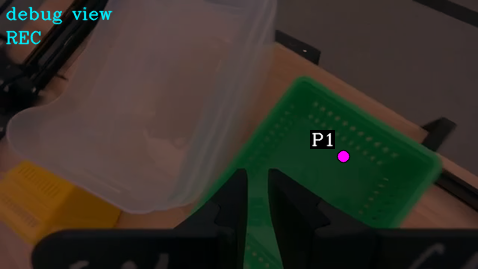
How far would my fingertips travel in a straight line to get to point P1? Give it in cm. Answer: 13.7 centimetres from the fingertips.
